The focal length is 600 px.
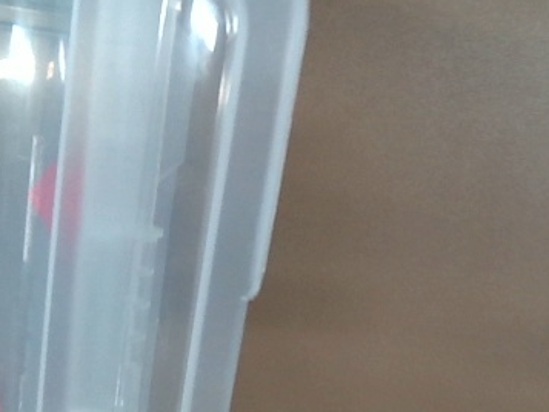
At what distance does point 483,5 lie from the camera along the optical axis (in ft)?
1.031

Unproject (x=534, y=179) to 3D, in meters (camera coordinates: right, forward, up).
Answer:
(0.141, 0.324, 0.014)

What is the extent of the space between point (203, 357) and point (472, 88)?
0.656 feet

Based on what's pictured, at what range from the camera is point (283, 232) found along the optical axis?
0.343 meters

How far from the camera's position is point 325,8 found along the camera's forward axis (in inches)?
12.69

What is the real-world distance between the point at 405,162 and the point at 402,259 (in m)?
0.055

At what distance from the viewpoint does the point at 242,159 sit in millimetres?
222

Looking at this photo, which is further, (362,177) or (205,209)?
(362,177)

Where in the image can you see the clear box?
(223, 191)

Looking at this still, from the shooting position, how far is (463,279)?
0.336m

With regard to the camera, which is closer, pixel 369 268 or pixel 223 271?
pixel 223 271

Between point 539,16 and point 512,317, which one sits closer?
point 539,16

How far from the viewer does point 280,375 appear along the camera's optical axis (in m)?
0.355

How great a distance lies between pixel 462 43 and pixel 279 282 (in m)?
0.163

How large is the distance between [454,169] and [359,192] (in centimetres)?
5.3

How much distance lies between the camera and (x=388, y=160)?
0.331 m

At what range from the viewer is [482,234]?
13.04 inches

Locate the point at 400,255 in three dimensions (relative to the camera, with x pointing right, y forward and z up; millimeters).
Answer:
(72, 337, -29)
